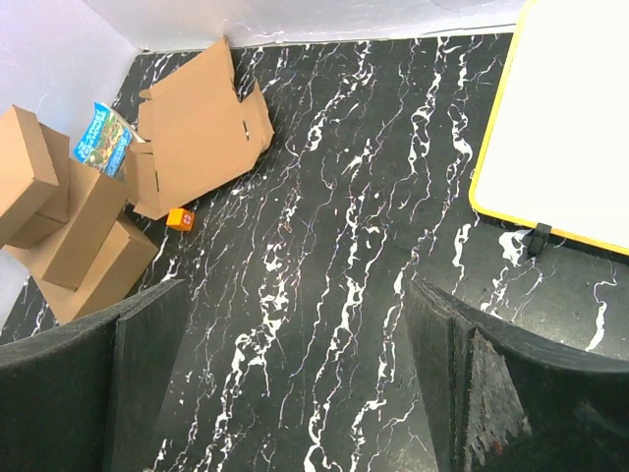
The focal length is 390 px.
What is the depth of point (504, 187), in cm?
39.7
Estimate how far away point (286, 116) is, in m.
0.628
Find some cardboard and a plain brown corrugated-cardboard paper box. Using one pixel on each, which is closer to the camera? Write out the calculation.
Cardboard: at (49, 218), depth ≈ 55.8 cm
Plain brown corrugated-cardboard paper box: at (208, 138), depth ≈ 68.9 cm
Depths: 55.8 < 68.9
Answer: cardboard
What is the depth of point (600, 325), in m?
0.363
